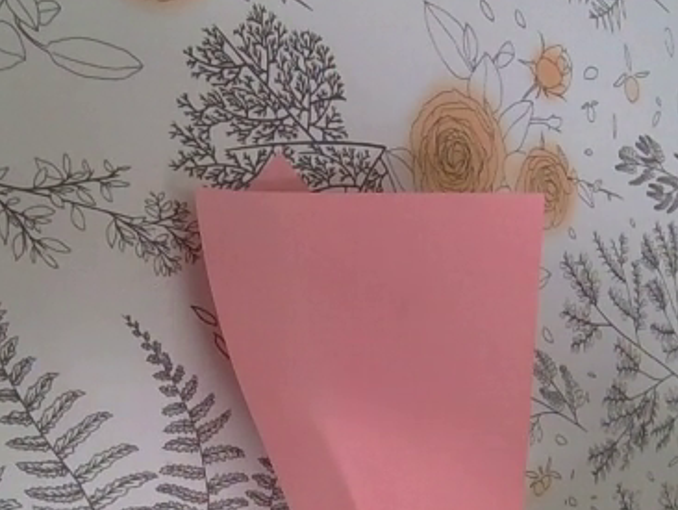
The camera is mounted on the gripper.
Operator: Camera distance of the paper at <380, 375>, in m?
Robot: 0.184 meters
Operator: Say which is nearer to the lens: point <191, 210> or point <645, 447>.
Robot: point <191, 210>
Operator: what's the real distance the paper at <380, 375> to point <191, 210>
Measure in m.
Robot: 0.063 meters
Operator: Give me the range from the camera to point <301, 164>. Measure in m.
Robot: 0.186 meters
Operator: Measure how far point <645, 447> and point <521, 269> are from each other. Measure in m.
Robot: 0.135 meters
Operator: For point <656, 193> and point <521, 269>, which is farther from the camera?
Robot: point <656, 193>
